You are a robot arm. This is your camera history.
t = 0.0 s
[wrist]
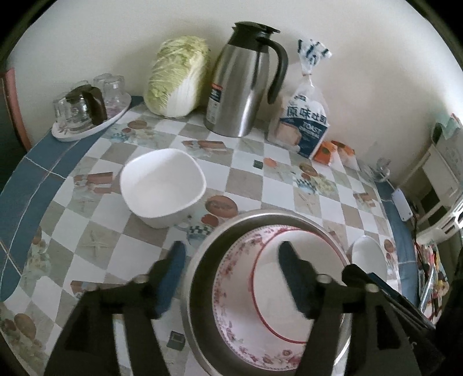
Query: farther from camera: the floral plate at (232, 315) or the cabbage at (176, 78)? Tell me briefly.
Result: the cabbage
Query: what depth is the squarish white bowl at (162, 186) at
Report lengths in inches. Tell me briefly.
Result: Roughly 11.1 in.
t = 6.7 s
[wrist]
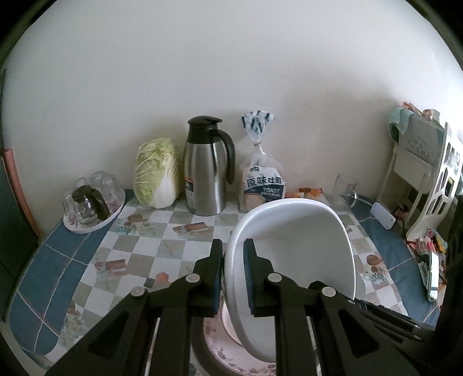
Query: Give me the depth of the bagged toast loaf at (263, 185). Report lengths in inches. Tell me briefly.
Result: Close to 19.0 in.
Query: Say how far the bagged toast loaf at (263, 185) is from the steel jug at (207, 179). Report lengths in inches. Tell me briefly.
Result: Straight line: 6.1 in.
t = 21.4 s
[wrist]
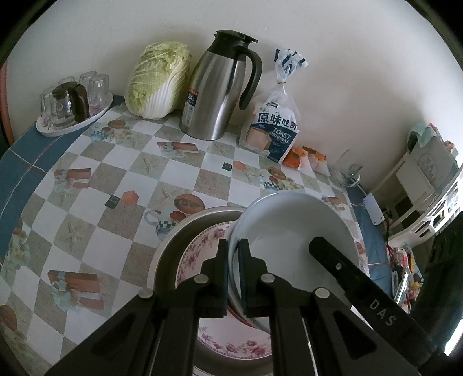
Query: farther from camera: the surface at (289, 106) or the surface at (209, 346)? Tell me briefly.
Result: The more distant is the surface at (289, 106).
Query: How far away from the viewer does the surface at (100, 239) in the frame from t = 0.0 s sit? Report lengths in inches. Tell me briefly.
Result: Somewhere near 8.1 in.
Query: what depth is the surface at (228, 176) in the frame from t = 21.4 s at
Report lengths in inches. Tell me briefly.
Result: 14.6 in.
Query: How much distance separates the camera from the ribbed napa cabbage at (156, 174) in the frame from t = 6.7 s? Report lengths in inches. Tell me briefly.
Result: About 17.6 in from the camera.
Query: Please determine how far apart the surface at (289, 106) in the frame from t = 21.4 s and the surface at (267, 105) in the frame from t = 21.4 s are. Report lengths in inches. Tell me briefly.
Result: I get 2.2 in.
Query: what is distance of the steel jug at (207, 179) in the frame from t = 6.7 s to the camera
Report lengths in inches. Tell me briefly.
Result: 18.7 in or so.
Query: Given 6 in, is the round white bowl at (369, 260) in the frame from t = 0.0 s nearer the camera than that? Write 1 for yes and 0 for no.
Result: 0
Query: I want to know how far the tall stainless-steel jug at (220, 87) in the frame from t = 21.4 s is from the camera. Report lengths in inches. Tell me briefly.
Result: That's 13.1 in.
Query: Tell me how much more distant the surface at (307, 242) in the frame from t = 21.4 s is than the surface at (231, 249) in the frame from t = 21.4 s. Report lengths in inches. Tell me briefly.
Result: by 1.6 in
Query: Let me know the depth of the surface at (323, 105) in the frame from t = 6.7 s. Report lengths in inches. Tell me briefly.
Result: The surface at (323, 105) in the frame from t = 6.7 s sits about 18.3 in away.
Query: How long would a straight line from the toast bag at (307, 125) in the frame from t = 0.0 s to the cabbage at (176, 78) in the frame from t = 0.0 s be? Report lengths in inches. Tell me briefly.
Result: About 12.0 in.
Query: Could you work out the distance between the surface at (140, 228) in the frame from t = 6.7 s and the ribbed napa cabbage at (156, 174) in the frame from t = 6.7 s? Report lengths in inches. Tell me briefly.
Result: 6.5 in or so.
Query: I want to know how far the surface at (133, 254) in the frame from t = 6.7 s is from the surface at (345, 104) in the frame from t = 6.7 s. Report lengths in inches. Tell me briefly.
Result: roughly 31.4 in
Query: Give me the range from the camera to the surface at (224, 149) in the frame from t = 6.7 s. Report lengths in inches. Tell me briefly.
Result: Maybe 19.0 in.
